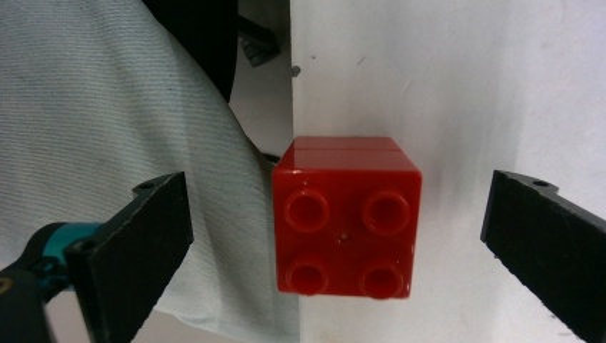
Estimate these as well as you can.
nearest pick (the point at x=366, y=76, the point at x=209, y=253): the point at x=366, y=76
the point at x=496, y=310 distance to camera: 11.2 centimetres
the point at x=83, y=189 or the point at x=336, y=86 farther away: the point at x=83, y=189
viewer distance to the point at x=413, y=62: 9.2 centimetres
the point at x=216, y=152 distance from viewpoint: 18.9 centimetres
